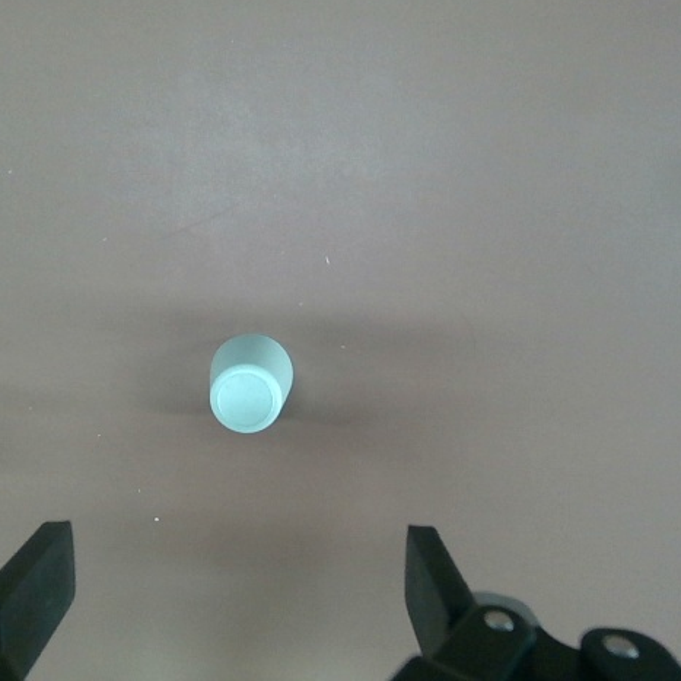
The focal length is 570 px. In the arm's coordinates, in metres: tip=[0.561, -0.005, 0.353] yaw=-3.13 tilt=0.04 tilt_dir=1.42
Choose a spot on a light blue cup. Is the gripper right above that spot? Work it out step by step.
Light blue cup: at (253, 368)
Going straight down, the gripper lands at: (270, 340)
Offset right in the picture ≈ -0.012 m
Offset up in the picture ≈ -0.010 m
Picture right, in the arm's axes = (cos(yaw), sin(yaw)) = (cos(-3.13), sin(-3.13)) = (-1.000, -0.012)
Picture up, in the arm's axes = (-sin(yaw), cos(yaw)) = (0.012, -1.000)
Move = offset right × picture right + offset up × picture up = -0.012 × (-1.000, -0.012) + (-0.010) × (0.012, -1.000) = (0.012, 0.010) m
New position = tip + move = (0.561, -0.005) + (0.012, 0.010) = (0.573, 0.005) m
Distance to move = √(0.012² + 0.010²) = 0.016 m
Lined up (within 0.02 m)? 0.016 < 0.02, so yes
